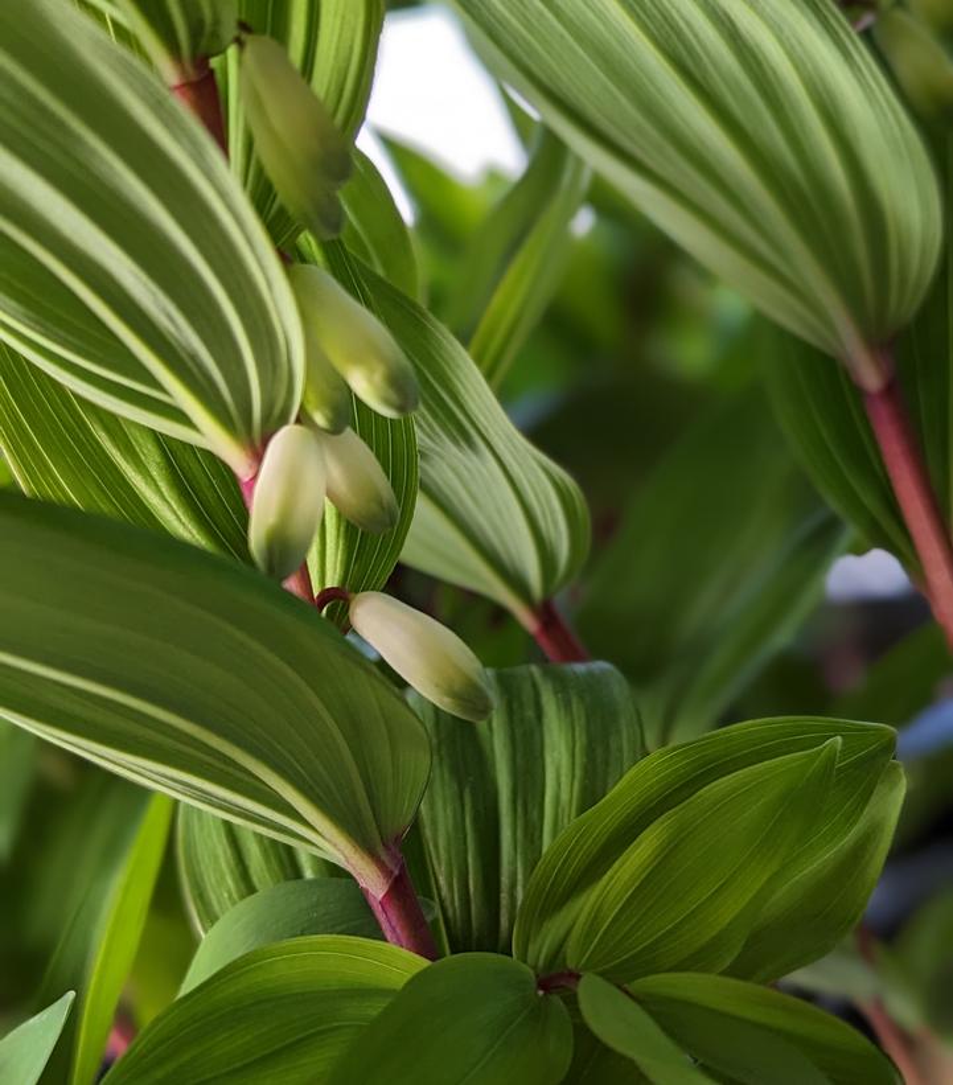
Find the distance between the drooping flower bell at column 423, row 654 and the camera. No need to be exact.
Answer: 20 cm
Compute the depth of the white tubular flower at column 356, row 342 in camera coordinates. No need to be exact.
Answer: 20 cm
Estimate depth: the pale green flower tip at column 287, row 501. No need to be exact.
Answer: 19 cm
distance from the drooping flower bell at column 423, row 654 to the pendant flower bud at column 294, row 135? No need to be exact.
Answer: 5 cm
